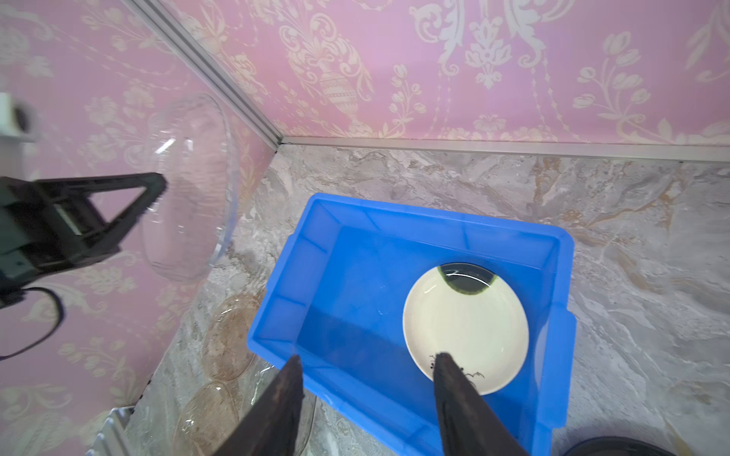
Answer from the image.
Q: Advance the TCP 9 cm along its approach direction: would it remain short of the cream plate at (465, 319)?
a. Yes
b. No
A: a
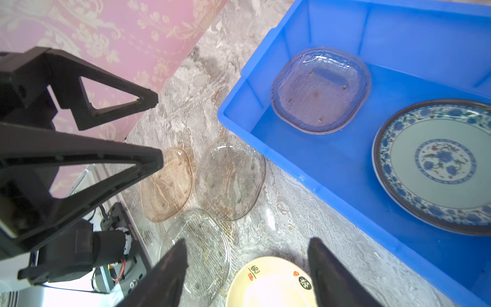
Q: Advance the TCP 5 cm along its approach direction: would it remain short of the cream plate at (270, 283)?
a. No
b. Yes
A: b
